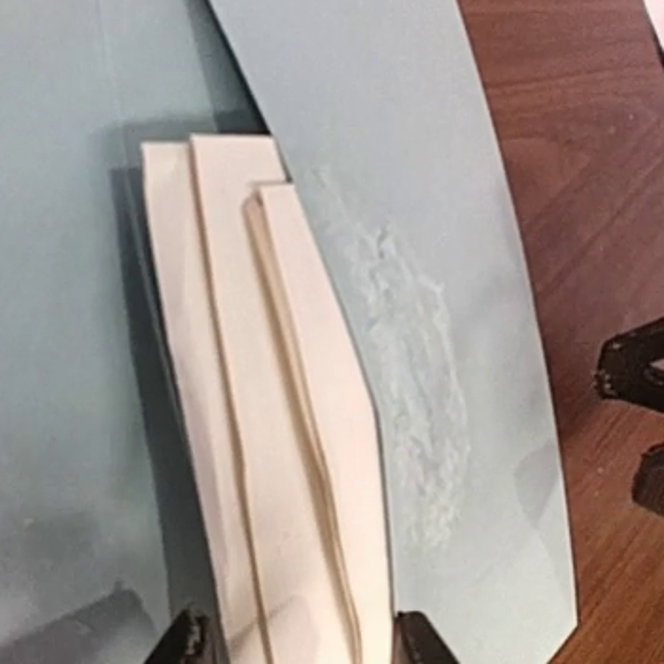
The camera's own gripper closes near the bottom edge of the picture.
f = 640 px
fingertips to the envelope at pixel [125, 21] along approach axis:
62 millimetres
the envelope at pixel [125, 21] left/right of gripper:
left
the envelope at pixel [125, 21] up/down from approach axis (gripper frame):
up 92 millimetres
